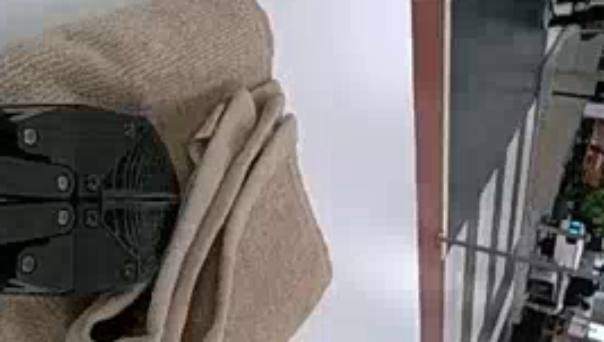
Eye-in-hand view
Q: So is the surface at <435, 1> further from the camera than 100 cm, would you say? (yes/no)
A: yes
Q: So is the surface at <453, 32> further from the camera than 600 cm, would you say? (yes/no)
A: no
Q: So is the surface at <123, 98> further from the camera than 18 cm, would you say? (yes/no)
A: yes
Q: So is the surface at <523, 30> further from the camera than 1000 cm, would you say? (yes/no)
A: no
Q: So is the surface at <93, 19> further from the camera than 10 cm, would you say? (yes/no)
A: yes
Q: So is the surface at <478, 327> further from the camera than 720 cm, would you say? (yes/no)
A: no
